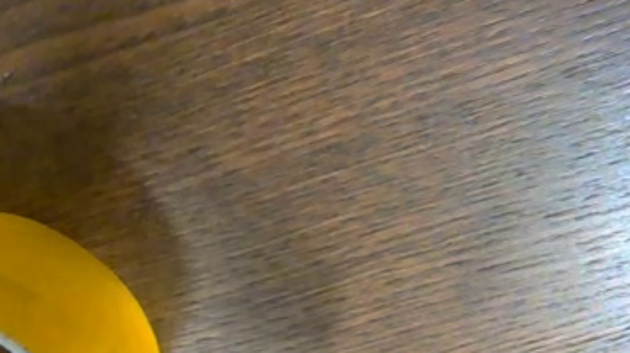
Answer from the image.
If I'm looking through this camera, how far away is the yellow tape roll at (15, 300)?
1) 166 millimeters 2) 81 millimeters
2
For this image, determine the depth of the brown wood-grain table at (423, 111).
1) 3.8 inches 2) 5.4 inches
1
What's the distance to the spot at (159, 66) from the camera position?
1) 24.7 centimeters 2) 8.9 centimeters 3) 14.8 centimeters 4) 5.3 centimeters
2
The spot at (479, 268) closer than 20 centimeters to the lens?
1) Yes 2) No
1
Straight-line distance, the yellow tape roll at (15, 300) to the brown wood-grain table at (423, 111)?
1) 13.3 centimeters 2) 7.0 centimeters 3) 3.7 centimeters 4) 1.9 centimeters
2
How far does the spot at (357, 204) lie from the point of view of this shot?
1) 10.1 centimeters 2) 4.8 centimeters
1
